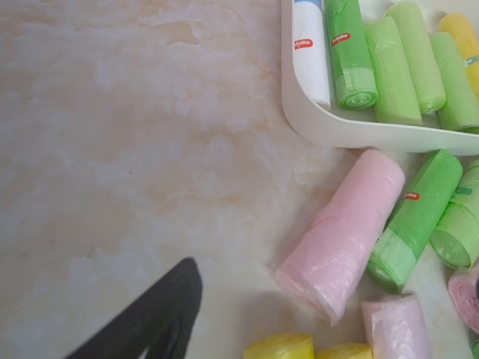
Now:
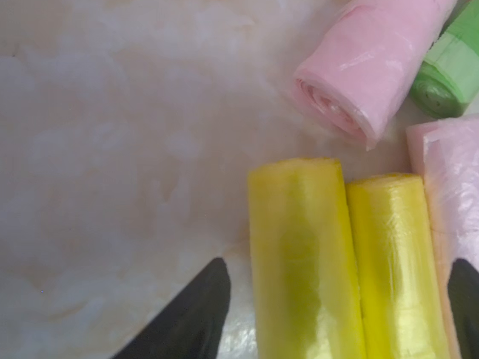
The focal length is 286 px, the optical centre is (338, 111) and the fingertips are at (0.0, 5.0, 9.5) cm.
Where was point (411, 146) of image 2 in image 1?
[364, 319]
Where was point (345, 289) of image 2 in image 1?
out of view
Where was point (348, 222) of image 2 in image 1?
out of view
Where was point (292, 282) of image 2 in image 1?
out of view
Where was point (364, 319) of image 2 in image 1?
out of view
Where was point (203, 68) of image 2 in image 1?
[217, 257]
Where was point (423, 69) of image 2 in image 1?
[372, 259]
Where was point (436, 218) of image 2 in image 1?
out of view
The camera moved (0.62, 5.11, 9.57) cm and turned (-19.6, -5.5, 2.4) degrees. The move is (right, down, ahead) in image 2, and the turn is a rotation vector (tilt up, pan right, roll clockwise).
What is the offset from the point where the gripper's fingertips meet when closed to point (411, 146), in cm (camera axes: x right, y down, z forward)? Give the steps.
Same point in image 1: (364, 319)
Lens distortion: small, but non-square pixels can throw off triangulation
Depth: about 17.3 cm
Right of the camera = (x - centre x) * depth / focal length = (411 - 338) * 17.3 / 286 = 4.4 cm
Down from the camera = (y - centre y) * depth / focal length = (146 - 111) * 17.3 / 286 = 2.1 cm
Offset = (right, down, depth) - fingertips = (4.4, 2.1, 17.3) - (0.0, 5.0, 9.5) = (4.4, -2.9, 7.8) cm
Between the fingers? no
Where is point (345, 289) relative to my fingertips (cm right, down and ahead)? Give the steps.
Same point in image 1: out of view, so can't triangulate
Depth: about 12.6 cm
Right of the camera: about 0.3 cm
Down from the camera: about 7.3 cm
Offset = (right, down, depth) - fingertips = (0.3, 7.3, 12.6) - (0.0, 5.0, 9.5) = (0.3, 2.3, 3.1) cm
Between the fingers? no
